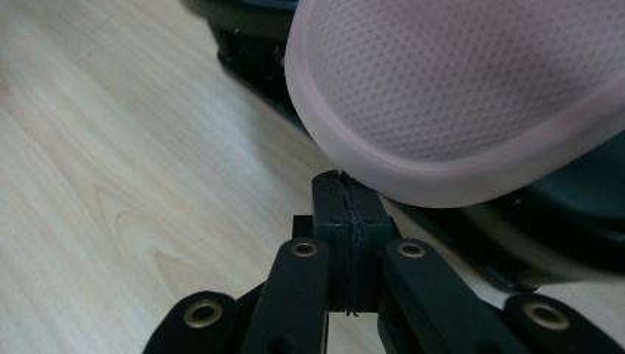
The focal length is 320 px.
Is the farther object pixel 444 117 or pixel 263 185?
pixel 263 185

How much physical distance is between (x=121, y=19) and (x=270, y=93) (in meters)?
0.17

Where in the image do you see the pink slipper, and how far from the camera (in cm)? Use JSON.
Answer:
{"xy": [470, 96], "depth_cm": 7.6}

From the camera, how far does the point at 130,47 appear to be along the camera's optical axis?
27.8cm

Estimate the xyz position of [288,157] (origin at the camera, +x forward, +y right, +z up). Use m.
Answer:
(0.227, -0.017, 0.014)

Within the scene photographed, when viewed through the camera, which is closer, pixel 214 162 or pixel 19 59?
pixel 214 162

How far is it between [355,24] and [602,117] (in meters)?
0.06

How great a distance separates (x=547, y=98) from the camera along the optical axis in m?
0.07

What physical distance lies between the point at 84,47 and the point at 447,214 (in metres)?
0.33

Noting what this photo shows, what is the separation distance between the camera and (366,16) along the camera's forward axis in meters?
0.08

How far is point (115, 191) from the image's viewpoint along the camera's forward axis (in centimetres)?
22.8

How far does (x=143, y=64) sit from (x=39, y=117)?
3.65 inches

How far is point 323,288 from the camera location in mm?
60

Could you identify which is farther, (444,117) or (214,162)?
(214,162)

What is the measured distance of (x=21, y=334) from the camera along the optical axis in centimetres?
19.7

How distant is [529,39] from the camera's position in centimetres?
8.0

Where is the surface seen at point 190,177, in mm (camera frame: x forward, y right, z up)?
(227, -86, -1)

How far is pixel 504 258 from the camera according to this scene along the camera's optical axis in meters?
0.18
